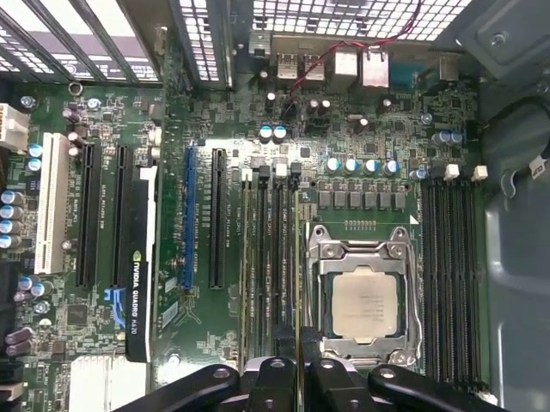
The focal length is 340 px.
From the viewpoint of this photo, the processor socket at (365,296) is 0.221 m away.
From the viewpoint of this photo, the black graphics card at (138,284) is 0.151 m away.
From the viewpoint of this photo, the surface at (105,87) is 0.226 m away.
From the viewpoint of this photo, the surface at (180,338) is 0.216 m away.
From the viewpoint of this photo, the surface at (216,216) is 0.222 m away.
From the viewpoint of this photo, the surface at (459,225) is 0.234 m away.
